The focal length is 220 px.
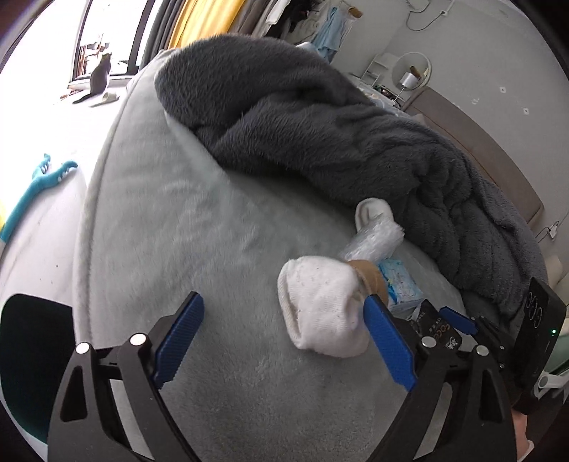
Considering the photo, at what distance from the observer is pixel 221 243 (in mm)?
147

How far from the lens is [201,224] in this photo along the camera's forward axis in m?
0.150

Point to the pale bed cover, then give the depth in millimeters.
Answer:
(177, 248), 131 millimeters

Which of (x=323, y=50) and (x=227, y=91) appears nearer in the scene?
(x=227, y=91)

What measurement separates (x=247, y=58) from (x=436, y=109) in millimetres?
2046

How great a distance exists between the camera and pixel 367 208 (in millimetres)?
226

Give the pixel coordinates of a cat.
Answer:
(101, 76)

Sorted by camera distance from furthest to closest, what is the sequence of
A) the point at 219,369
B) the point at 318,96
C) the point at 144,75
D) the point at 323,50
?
the point at 323,50, the point at 144,75, the point at 318,96, the point at 219,369

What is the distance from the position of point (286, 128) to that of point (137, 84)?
427 mm

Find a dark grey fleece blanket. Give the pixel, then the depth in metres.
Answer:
[320, 124], 0.182 metres

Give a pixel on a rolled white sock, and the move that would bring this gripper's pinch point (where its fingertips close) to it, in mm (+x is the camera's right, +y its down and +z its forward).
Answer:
(320, 309), offset (20, 5, -19)

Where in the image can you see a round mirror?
[412, 71]

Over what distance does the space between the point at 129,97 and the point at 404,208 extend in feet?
1.718

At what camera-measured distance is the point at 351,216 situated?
269 millimetres

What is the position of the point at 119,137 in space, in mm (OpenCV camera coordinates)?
(-195, -118, 187)

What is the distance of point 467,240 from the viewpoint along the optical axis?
0.292 metres

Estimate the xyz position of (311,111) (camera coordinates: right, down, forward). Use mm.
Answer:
(28, -123, 190)

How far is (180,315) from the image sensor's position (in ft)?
0.282

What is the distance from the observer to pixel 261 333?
118mm

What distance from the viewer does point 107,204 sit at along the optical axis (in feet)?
0.428

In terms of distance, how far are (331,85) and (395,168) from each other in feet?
0.423

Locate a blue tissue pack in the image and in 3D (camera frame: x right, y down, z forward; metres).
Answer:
(402,284), at (0.121, 0.049, 0.194)

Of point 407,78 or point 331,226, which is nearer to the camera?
point 331,226
